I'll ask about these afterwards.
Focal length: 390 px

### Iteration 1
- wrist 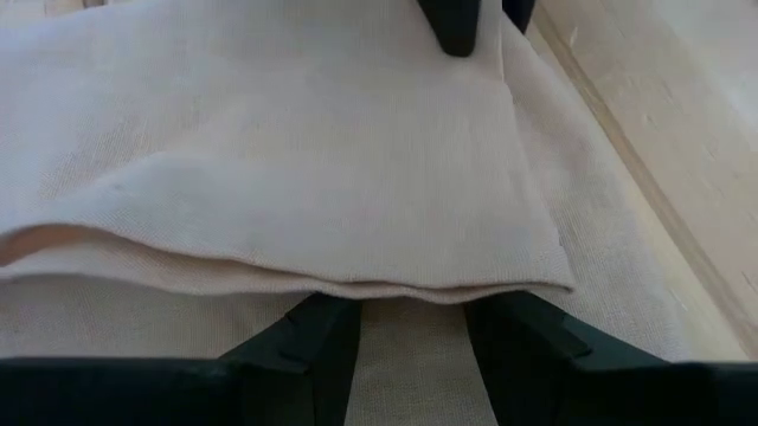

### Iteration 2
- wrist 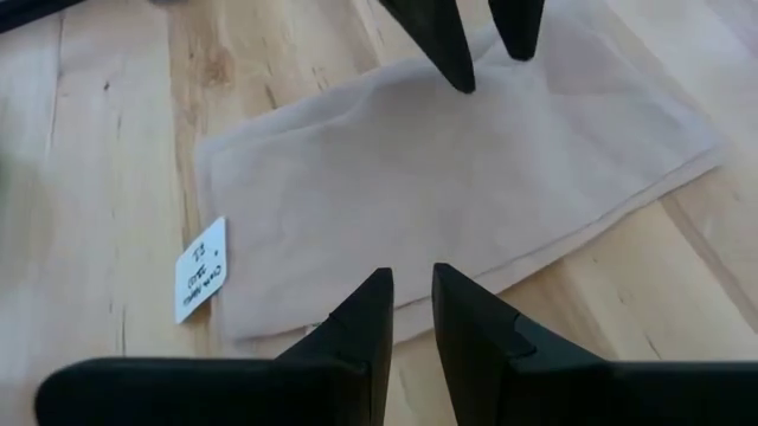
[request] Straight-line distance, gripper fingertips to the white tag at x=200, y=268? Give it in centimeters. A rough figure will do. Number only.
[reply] 13
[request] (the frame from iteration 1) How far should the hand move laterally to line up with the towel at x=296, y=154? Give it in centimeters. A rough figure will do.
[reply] 4 to the left
